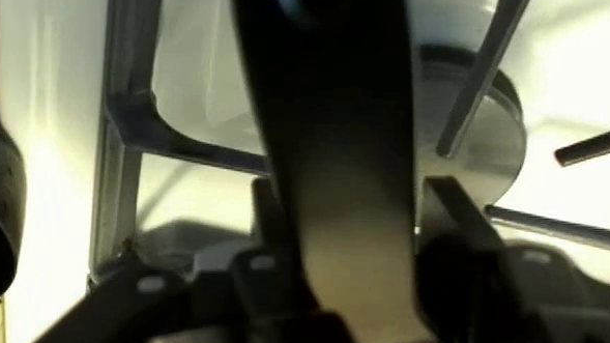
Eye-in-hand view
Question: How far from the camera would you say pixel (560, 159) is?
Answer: approx. 28.1 centimeters

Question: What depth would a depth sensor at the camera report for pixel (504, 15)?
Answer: approx. 24.4 centimeters

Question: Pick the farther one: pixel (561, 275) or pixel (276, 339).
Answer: pixel (561, 275)

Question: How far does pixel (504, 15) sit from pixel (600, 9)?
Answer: approx. 7.2 centimeters

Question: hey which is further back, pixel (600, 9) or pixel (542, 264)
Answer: pixel (600, 9)

